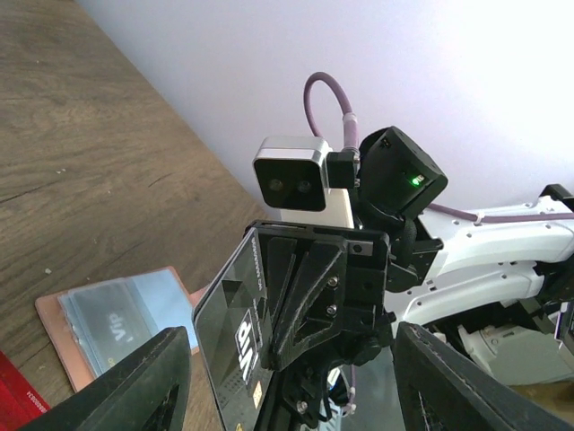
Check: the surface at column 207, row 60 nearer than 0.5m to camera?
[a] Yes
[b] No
b
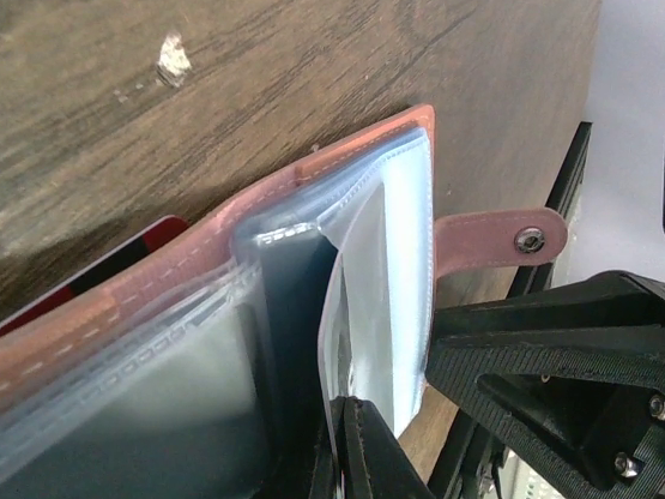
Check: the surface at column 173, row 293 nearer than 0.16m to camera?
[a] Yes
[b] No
a
